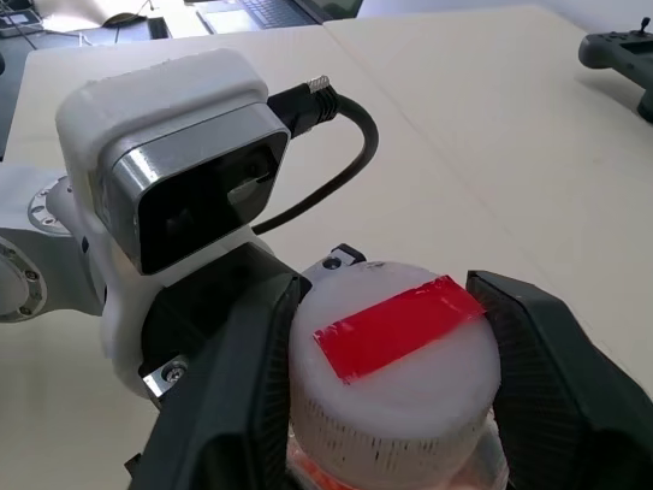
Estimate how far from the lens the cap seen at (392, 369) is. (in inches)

3.1 in

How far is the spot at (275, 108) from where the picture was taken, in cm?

14.1 cm

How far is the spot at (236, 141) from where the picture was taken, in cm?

10.9 cm

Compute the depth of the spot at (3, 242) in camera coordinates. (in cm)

19.5 cm

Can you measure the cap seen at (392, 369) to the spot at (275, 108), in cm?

9.1 cm

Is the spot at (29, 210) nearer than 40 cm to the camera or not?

Yes

